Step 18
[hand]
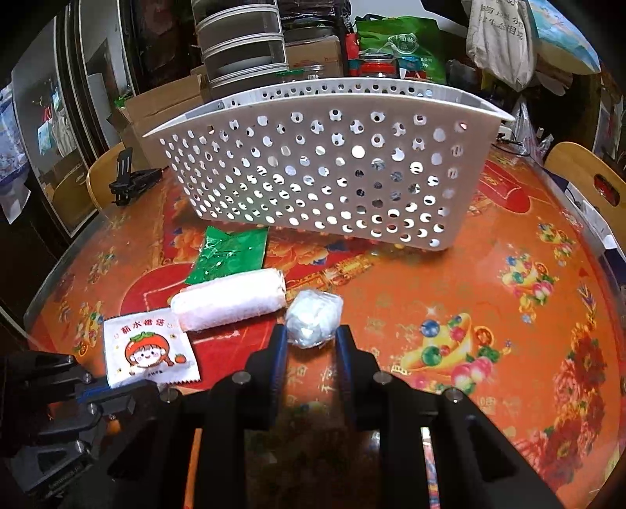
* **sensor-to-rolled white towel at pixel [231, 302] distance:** 5.6 inches
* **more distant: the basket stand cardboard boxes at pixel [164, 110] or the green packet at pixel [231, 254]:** the basket stand cardboard boxes
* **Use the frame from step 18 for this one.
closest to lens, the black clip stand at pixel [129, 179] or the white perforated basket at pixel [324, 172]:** the white perforated basket
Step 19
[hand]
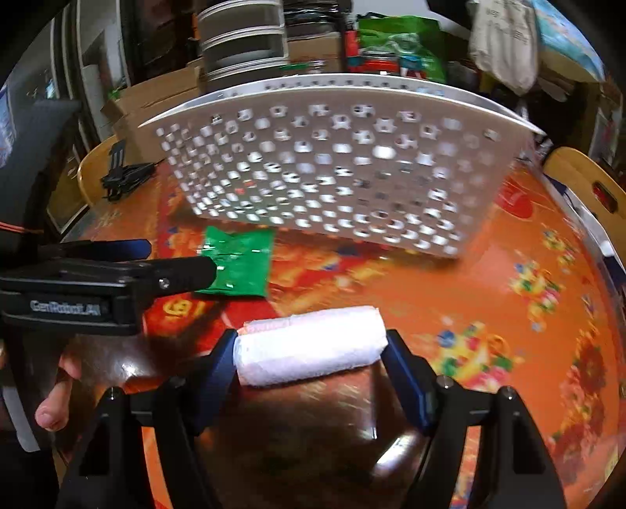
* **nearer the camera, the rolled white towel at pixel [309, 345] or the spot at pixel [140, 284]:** the spot at pixel [140, 284]
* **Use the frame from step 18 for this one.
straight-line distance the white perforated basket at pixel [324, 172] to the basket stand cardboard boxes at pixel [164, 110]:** 20.1 inches
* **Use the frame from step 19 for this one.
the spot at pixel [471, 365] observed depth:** 4.7 inches
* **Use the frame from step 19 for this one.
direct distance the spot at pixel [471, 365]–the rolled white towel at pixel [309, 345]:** 4.2 inches
